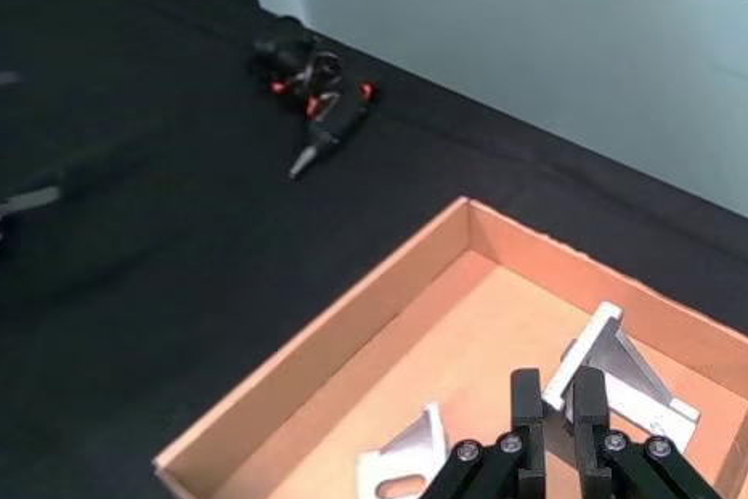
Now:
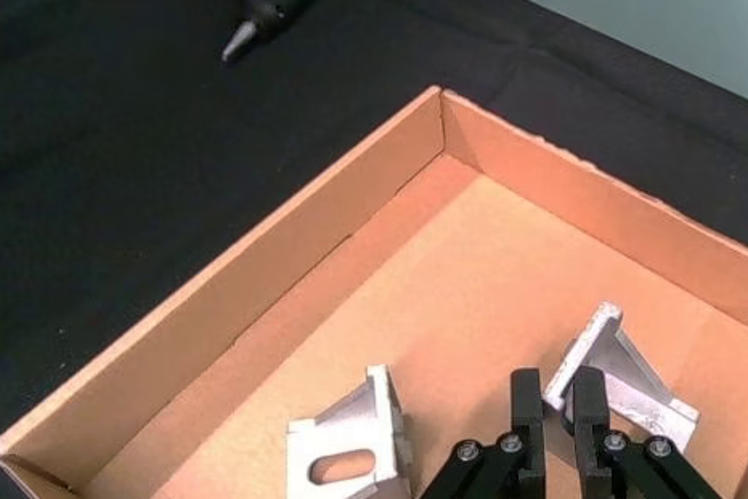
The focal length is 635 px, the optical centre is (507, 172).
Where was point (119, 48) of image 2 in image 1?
[206, 169]
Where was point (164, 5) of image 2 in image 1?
[240, 133]
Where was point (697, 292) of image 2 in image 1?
[671, 355]
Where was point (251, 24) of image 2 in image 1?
[312, 148]
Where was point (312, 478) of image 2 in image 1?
[378, 496]
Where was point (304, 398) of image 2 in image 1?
[367, 438]
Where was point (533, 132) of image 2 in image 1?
[540, 231]
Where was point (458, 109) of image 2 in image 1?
[481, 215]
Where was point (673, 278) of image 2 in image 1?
[652, 344]
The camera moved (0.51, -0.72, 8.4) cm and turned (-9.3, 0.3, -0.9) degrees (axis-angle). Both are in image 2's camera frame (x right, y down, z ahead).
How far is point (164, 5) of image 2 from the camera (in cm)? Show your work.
Same point in image 1: (240, 133)
Lens distortion: small
With the camera's turn undone = (240, 133) rotated by (9.3, -0.3, 0.9) degrees = (231, 23)
Disparity in x = 231 − 164 = 67 px
Pixels from centre = 231 − 507 = -276 px
Depth = (focal length × move right − pixels from centre × move ahead) / disparity = (635 × 0.51 − (-276) × 8.4) / 67 = (323.85 − (-2318.4)) / 67 = 2642.25 / 67 = 39.4 cm
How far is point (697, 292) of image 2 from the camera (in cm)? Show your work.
Same point in image 1: (671, 355)
Lens distortion: small
With the camera's turn undone = (671, 355) rotated by (9.3, -0.3, 0.9) degrees = (660, 250)
Disparity in y = 250 − 292 = -42 px
Pixels from centre = 250 − 172 = 78 px
Depth = (focal length × move down − pixels from centre × move ahead) / disparity = (635 × (-0.72) − 78 × 8.4) / (-42) = (-457.2 − 655.2) / (-42) = -1112.4 / (-42) = 26.5 cm
